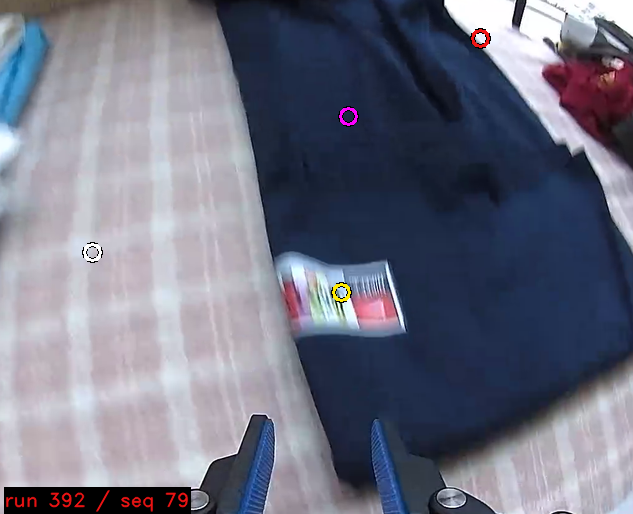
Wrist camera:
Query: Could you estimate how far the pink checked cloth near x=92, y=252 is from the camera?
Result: 17.5 cm
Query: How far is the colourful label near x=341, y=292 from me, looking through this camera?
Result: 18.8 cm
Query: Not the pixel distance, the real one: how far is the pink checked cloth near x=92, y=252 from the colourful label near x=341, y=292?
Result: 13.1 cm
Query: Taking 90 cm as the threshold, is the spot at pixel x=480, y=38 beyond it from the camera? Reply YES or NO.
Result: NO
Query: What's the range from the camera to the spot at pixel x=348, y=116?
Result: 24.5 cm
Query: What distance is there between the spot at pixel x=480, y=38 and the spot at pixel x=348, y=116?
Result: 27.9 cm
